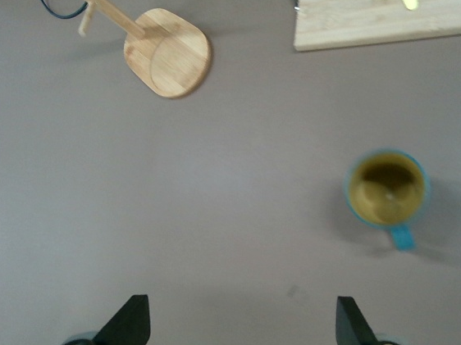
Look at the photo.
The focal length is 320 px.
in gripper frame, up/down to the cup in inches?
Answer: 2.1 in up
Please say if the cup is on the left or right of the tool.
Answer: right
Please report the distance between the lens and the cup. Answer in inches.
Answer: around 15.4 in
